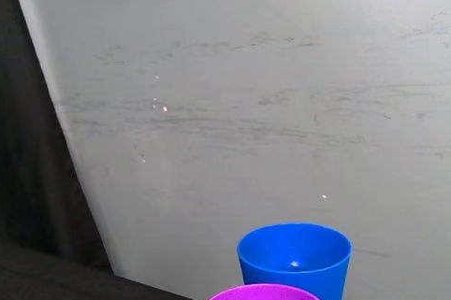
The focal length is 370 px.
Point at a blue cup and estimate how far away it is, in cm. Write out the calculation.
Location: (296, 254)
Opposite edges: (240, 241), (346, 273)
Apparent size = sqrt((346 - 240)**2 + (273 - 241)**2) = 111 px
True size ~ 5.9 cm
Distance = focal length * true size / apparent size = 370 * 5.9 / 111 = 19.7 cm
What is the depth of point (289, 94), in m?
0.577
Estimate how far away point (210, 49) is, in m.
0.620
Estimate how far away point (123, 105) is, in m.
0.778
